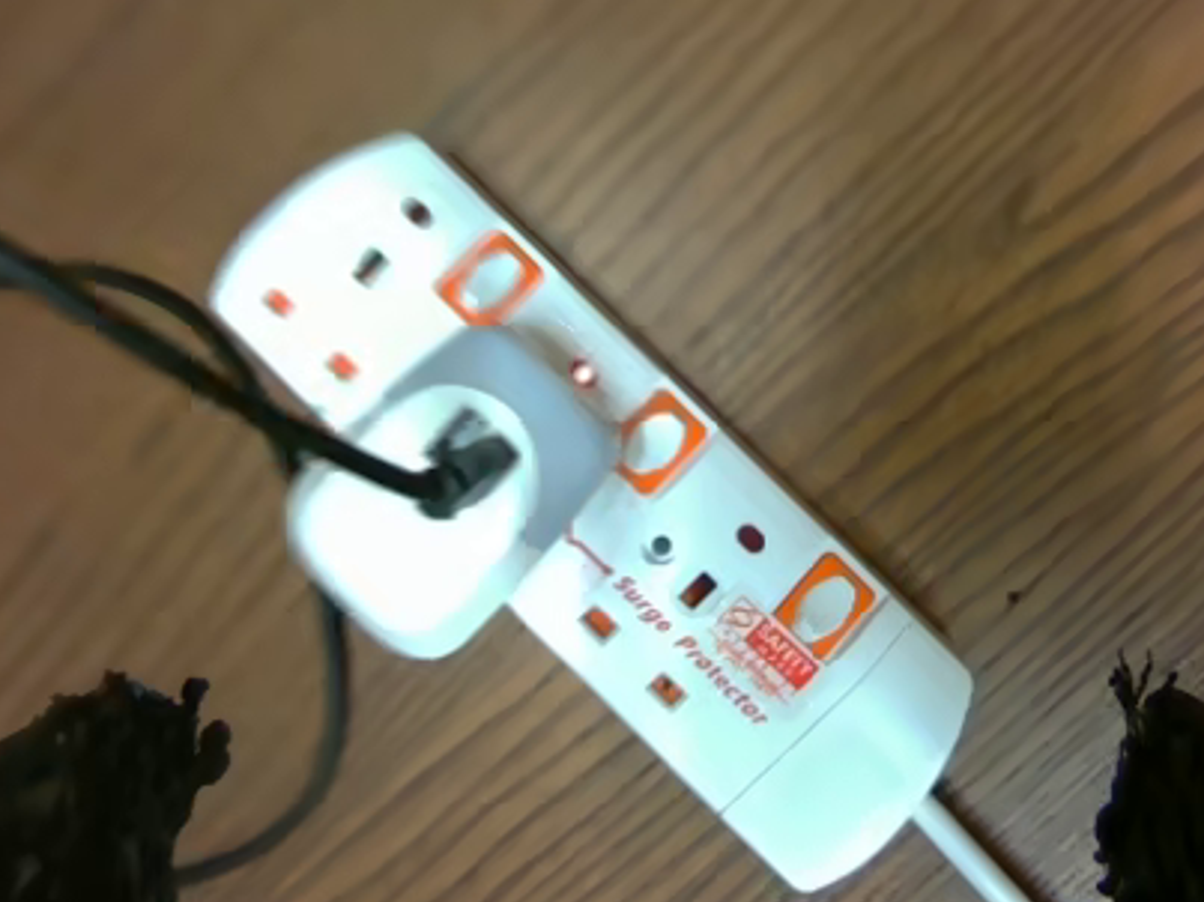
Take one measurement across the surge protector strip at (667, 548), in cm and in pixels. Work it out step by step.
Actual span ≈ 6.5 cm
Endpoints: (561, 655), (755, 461)
Span in the image = √((755 - 561)² + (655 - 461)²) = 274 px
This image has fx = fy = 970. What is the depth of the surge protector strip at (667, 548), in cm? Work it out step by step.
Distance from the camera = focal length · actual span / span in the image = 970 · 6.5 / 274 = 23.0 cm
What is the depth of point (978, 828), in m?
0.245
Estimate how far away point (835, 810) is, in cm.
22.2
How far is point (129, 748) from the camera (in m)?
0.084
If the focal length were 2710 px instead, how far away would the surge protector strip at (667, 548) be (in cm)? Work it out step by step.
Distance from the camera = focal length · actual span / span in the image = 2710 · 6.5 / 274 = 64.3 cm
